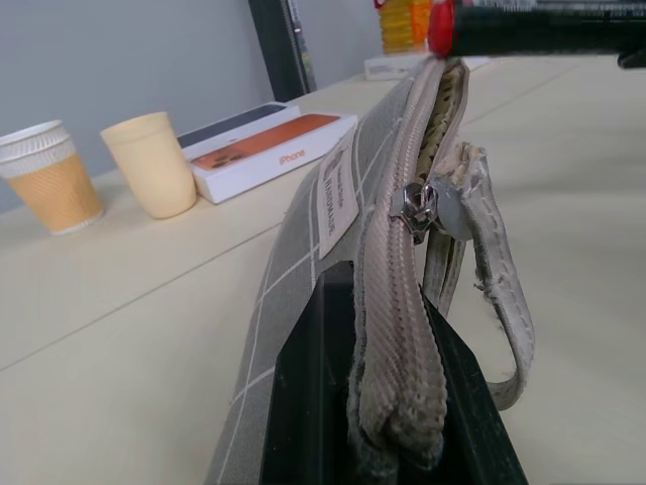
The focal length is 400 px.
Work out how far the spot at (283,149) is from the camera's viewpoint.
The range from the camera to the spot at (283,149) is 38.0 cm.

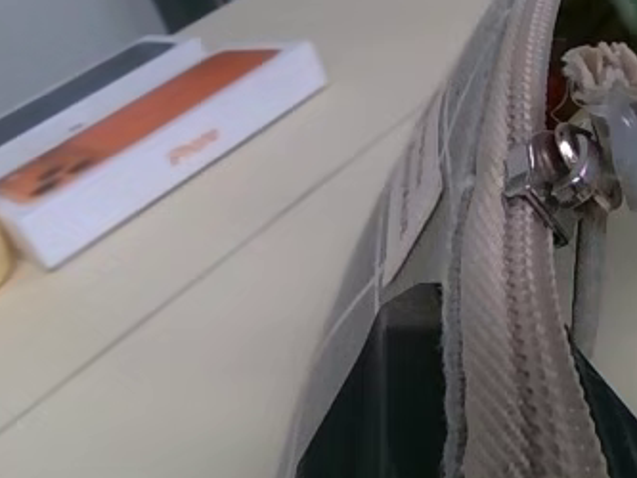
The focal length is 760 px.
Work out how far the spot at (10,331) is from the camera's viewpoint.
The range from the camera to the spot at (10,331) is 30.8 cm.

